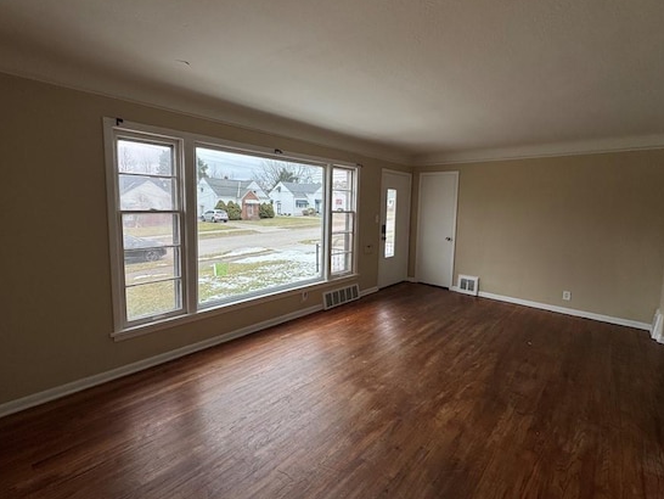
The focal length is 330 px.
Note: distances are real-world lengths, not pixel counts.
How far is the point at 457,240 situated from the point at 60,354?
5381 millimetres

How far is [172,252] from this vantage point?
309 centimetres

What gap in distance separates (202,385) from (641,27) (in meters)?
3.60

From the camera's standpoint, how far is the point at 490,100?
2812 millimetres

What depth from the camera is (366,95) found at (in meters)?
2.79

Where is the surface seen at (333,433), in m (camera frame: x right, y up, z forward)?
(0.01, -1.19, 2.18)

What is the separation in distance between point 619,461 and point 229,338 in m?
3.23

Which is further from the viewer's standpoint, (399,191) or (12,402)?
(399,191)

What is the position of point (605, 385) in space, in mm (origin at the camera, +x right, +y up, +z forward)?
(2333, -1155, 2877)

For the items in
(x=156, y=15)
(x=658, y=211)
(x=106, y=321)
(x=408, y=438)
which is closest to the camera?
(x=156, y=15)

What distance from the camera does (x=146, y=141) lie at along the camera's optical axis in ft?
9.19

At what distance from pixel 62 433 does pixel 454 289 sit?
17.5 feet

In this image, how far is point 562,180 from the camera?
458 centimetres

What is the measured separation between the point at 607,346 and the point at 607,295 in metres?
1.07

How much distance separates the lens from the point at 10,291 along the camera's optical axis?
2202 mm

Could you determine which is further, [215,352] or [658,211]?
[658,211]

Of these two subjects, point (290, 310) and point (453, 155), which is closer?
point (290, 310)

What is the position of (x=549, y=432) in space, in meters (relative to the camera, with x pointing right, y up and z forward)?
(1.45, -1.22, 2.26)

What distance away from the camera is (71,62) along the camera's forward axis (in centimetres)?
219

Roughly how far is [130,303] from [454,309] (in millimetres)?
4015

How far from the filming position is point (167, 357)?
3.07 metres

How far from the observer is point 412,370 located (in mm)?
3021

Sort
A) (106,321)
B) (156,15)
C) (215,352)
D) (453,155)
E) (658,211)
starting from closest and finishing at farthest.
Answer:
(156,15), (106,321), (215,352), (658,211), (453,155)
